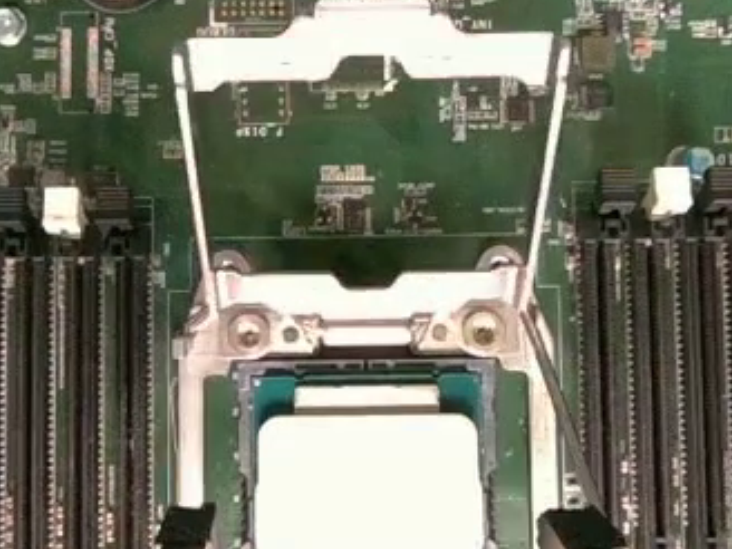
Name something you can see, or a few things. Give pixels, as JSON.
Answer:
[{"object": "cpu cover", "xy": [364, 50]}, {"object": "thin wire locking lever", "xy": [554, 398]}]

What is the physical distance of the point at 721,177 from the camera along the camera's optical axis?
16.6 cm

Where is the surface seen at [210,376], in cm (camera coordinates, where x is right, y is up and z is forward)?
(-3.2, -2.0, 18.1)

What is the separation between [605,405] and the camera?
18.2 centimetres

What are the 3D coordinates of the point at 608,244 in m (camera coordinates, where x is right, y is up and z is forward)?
(0.048, 0.006, 0.178)

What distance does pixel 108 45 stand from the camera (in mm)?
180

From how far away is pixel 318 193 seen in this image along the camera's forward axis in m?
0.182

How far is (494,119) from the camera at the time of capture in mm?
183

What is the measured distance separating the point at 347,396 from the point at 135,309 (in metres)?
0.046

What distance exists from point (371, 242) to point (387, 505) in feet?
0.169

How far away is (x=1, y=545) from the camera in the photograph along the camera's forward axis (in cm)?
17.9

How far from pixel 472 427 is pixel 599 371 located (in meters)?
0.029

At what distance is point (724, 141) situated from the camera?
0.605 feet

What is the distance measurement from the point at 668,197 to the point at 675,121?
2.7 centimetres

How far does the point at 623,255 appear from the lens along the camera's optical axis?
180mm
